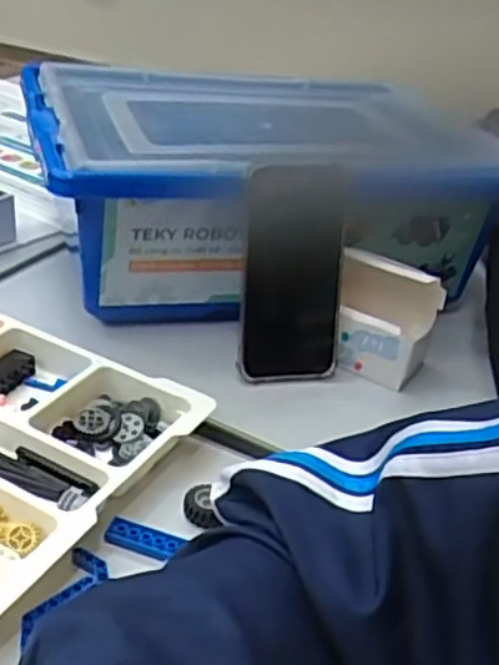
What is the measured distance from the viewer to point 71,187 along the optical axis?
55.5 cm

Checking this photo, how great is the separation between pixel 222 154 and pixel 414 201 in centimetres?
16.2

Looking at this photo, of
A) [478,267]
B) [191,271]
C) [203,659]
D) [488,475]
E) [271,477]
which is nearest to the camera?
[203,659]

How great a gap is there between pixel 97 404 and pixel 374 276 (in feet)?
0.784

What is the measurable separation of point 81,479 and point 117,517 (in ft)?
0.111

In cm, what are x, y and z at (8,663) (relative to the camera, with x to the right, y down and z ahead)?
(-12.1, 16.5, 37.1)

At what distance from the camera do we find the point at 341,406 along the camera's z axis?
0.623m

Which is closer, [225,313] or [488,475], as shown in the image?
[488,475]

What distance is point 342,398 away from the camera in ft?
2.055

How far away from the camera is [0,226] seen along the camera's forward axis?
74.7 cm

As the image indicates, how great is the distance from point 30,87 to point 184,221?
0.229 metres

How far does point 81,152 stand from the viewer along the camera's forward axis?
1.961 ft

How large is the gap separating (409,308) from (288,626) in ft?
1.204

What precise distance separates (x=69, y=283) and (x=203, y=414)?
10.55 inches

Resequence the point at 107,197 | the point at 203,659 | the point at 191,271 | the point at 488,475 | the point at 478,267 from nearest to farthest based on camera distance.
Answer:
the point at 203,659
the point at 488,475
the point at 107,197
the point at 191,271
the point at 478,267

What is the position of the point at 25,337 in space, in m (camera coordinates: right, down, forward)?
(-0.169, 0.003, 0.584)

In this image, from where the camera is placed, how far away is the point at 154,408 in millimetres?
548

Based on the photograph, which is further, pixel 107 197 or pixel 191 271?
pixel 191 271

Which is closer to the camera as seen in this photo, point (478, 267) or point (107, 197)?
point (107, 197)

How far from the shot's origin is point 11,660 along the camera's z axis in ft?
1.220

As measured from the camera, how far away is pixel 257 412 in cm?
60.4

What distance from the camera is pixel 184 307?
2.172ft

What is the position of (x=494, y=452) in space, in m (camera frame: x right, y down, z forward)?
(0.089, 0.044, 0.291)
